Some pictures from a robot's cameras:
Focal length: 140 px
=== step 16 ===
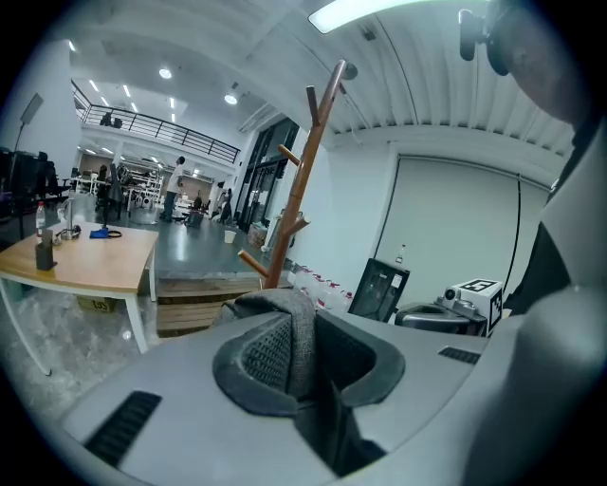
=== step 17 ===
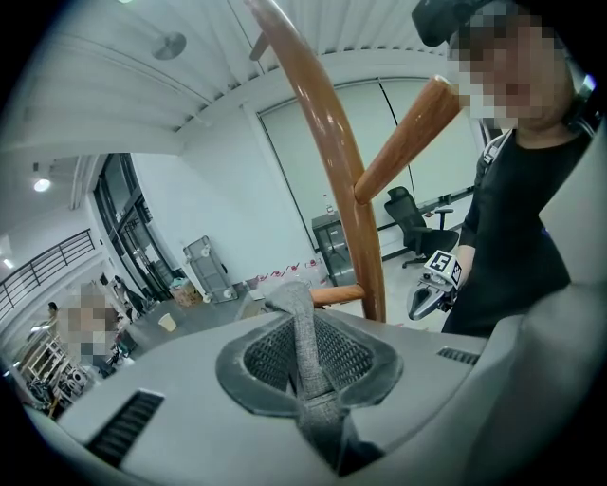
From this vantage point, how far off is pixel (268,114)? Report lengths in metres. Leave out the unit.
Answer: 1.51
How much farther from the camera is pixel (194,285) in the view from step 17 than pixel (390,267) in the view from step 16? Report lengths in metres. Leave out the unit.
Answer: 1.13
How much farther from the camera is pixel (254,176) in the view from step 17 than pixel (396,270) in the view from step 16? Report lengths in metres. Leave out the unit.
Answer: 0.58
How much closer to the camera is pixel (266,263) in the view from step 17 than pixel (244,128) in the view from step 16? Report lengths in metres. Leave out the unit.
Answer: 3.50
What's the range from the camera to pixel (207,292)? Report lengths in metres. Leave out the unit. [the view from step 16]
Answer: 1.36
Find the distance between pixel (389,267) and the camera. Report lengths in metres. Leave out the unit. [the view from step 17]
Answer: 1.99
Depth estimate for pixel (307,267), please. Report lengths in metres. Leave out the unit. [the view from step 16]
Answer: 2.43
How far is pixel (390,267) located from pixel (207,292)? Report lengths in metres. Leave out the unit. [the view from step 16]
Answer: 1.87
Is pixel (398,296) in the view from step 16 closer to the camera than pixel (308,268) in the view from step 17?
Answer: yes
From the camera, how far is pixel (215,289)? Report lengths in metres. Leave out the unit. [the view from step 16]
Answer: 1.48
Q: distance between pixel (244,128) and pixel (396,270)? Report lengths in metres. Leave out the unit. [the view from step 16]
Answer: 8.12
